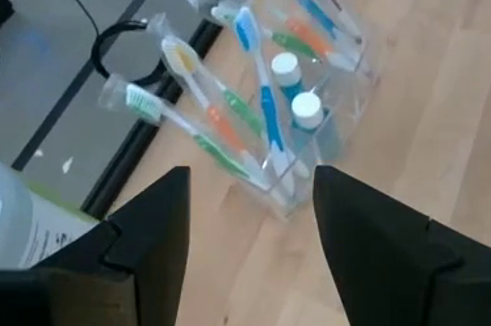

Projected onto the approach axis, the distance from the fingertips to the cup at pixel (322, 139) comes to 24.1cm.
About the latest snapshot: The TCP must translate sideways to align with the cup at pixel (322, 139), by 8.5cm right.
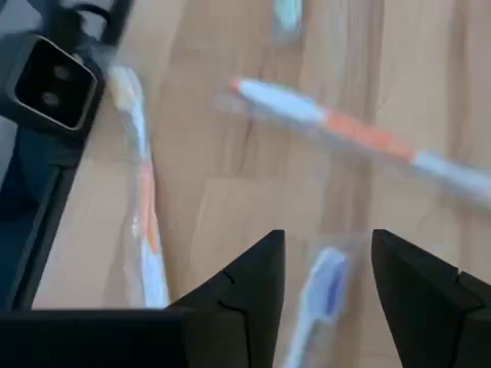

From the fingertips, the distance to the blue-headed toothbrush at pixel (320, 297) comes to 6.2cm.
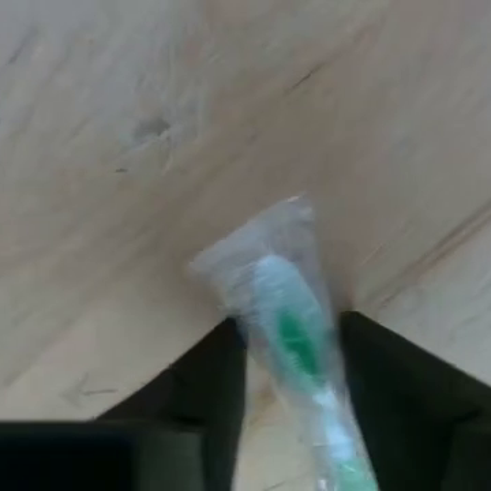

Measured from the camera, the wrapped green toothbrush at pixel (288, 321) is 9.7cm away.
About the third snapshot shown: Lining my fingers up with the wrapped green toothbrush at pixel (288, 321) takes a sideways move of 0.2cm left.
